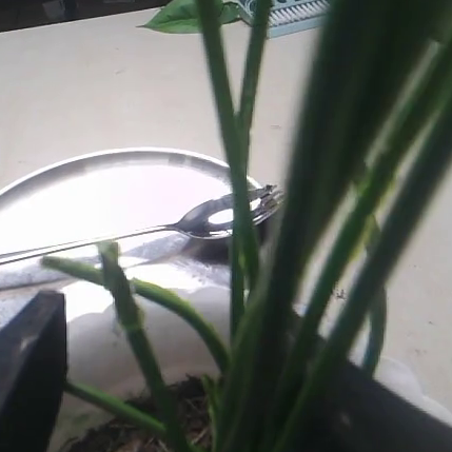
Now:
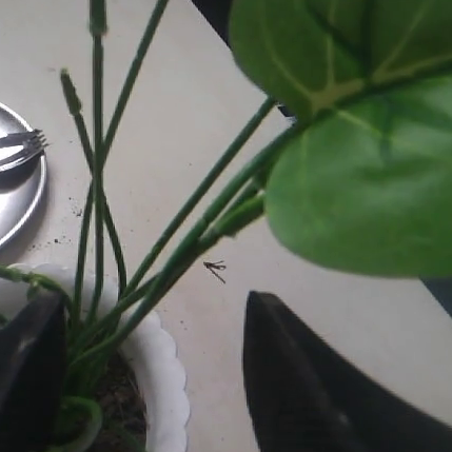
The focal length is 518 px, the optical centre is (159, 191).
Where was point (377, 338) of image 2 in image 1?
out of view
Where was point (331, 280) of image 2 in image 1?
out of view
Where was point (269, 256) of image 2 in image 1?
out of view
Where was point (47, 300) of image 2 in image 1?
on the gripper
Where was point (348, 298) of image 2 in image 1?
out of view
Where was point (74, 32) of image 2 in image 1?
[298, 87]
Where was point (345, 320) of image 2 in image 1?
out of view
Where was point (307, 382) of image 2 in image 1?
on the gripper
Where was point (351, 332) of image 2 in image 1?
out of view
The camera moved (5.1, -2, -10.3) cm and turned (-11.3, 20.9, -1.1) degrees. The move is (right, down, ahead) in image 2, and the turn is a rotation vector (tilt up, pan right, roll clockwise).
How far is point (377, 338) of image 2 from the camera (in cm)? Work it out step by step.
Same point in image 1: out of view, so can't triangulate
Depth by eye ≈ 35.0 cm
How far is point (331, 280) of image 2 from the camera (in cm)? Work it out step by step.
Same point in image 1: out of view, so can't triangulate
Depth by eye ≈ 37.8 cm
